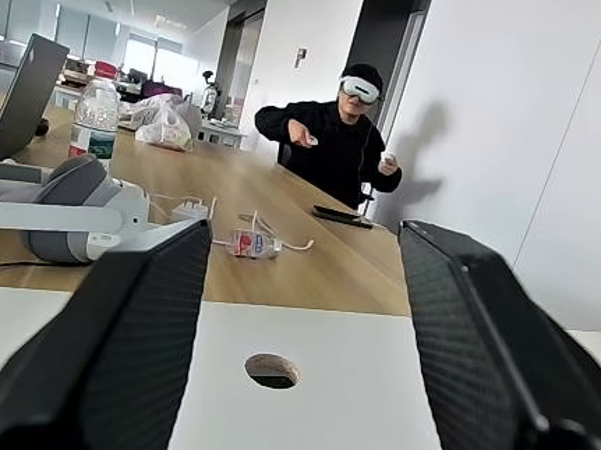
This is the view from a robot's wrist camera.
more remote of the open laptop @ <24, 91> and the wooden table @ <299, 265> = the open laptop
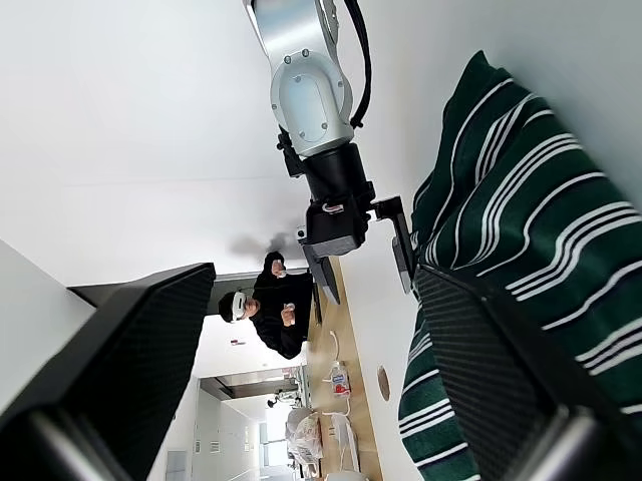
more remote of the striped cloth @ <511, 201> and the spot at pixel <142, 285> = the striped cloth @ <511, 201>
